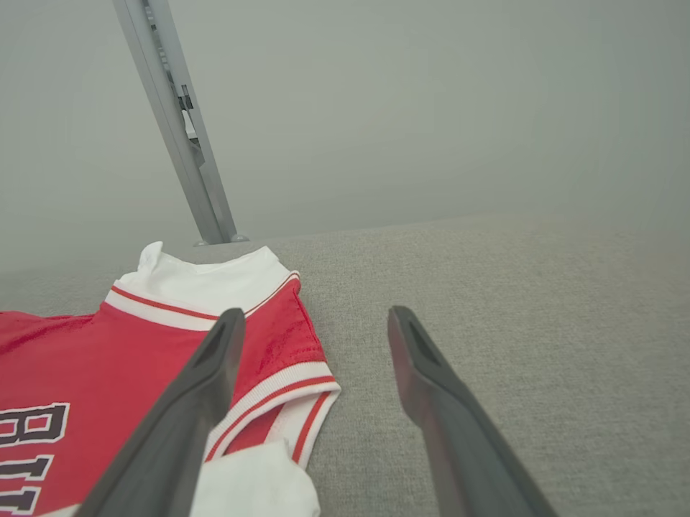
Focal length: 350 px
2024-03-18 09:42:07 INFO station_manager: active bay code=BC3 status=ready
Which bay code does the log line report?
BC3
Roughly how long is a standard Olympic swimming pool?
50 metres
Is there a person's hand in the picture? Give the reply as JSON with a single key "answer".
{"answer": "no"}
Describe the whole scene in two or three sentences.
A red sports jersey with white trim lies on a grey fabric-like surface, with part of its dark, white-edged lettering in view. Two dark gripper fingers reach in from the bottom of the picture. Behind the surface, a metal post stands against a plain pale wall.
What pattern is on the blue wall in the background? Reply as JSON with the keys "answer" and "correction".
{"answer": null, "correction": "The wall is not blue; it is a plain pale grey-green with no pattern."}
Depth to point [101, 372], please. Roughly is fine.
192 millimeters.
